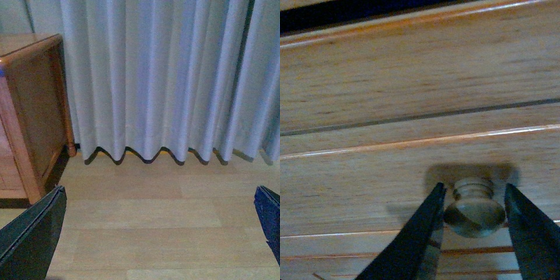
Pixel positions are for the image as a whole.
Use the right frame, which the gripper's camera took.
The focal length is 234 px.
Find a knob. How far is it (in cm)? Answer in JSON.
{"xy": [473, 212], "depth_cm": 8.8}
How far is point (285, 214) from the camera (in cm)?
12.8
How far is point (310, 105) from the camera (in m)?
0.078
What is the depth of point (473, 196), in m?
0.093
